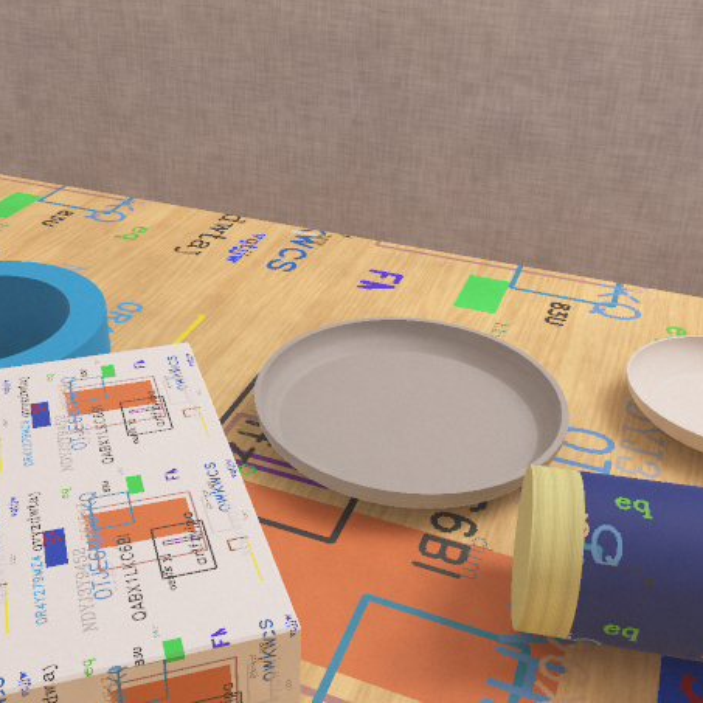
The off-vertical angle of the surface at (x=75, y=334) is 90°.
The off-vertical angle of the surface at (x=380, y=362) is 90°.
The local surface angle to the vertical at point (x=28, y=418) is 90°.
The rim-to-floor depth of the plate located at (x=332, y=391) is 13mm.
